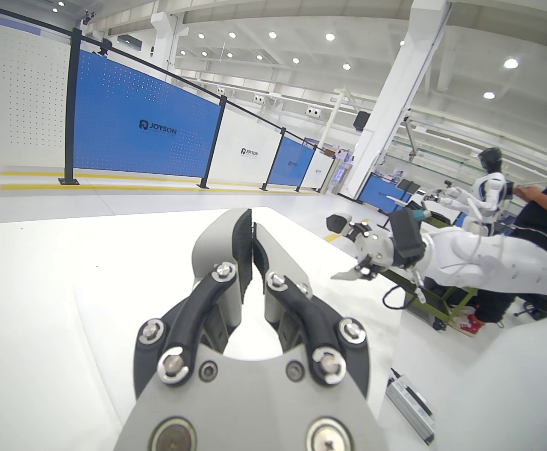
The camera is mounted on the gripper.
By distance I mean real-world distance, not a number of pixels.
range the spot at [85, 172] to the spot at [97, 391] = 2.20 m
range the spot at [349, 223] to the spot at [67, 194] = 2.00 m
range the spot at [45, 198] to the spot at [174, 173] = 1.26 m
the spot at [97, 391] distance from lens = 0.19 m
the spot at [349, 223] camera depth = 0.43 m
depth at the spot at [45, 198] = 1.36 m
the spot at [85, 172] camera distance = 1.76 m
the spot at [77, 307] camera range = 0.25 m
